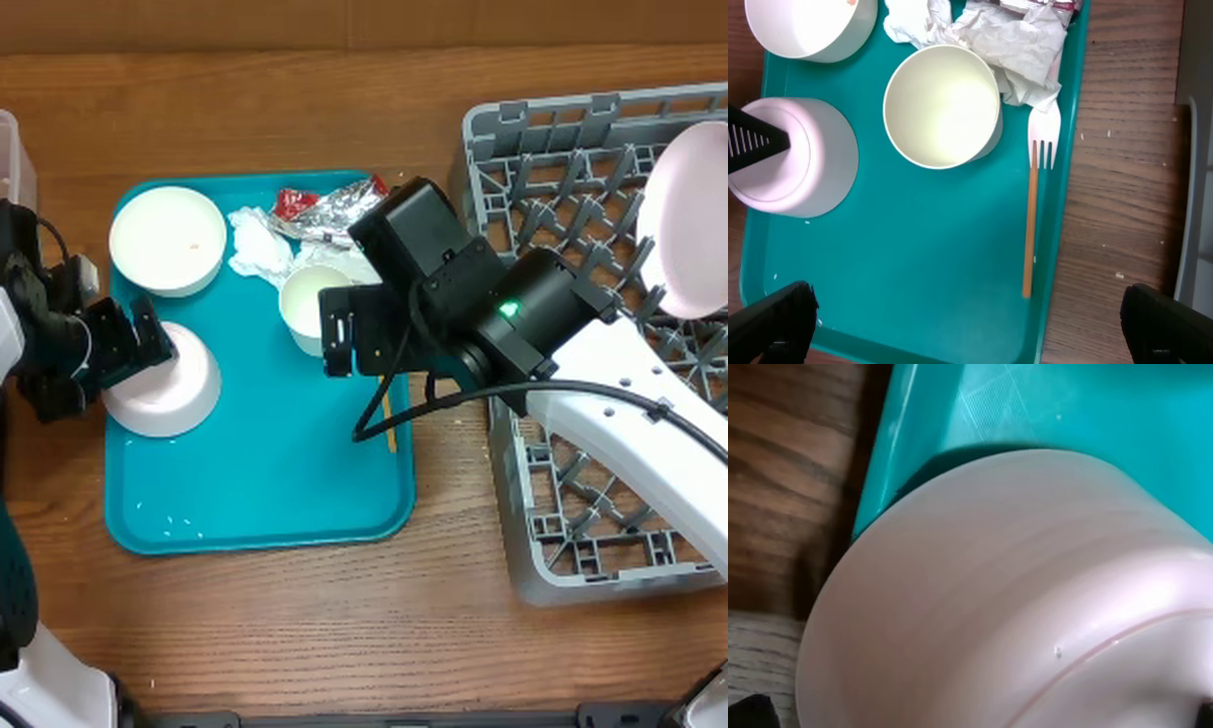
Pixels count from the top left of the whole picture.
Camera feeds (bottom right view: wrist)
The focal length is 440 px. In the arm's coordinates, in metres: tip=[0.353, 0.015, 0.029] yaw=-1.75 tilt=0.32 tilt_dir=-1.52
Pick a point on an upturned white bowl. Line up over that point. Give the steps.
Upturned white bowl: pixel (1042, 617)
Spot straight below the gripper: (944, 631)
Gap right in the picture ~ 0.004 m
Gap up in the picture ~ 0.033 m
Picture right, in the arm's axes = (cos(yaw), sin(yaw)) = (cos(-1.75), sin(-1.75)) = (-0.178, -0.984)
Picture up, in the arm's axes = (-sin(yaw), cos(yaw)) = (0.984, -0.178)
Move = gap right * picture right + gap up * picture up = 0.004 * (-0.178, -0.984) + 0.033 * (0.984, -0.178) = (0.032, -0.010) m
New position = tip + move = (0.353, 0.015) + (0.032, -0.010) = (0.385, 0.005) m
Distance to move = sqrt(0.032**2 + (-0.010)**2) = 0.034 m
Lined up already (within 0.02 m)? 0.034 >= 0.02, so no
